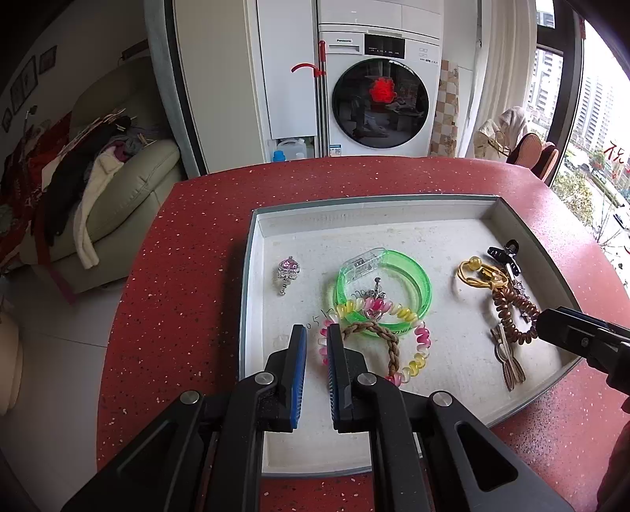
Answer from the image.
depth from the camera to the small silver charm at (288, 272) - 0.199 m
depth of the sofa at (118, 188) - 0.552 m
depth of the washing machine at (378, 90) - 0.883 m
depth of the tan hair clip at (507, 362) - 0.139 m
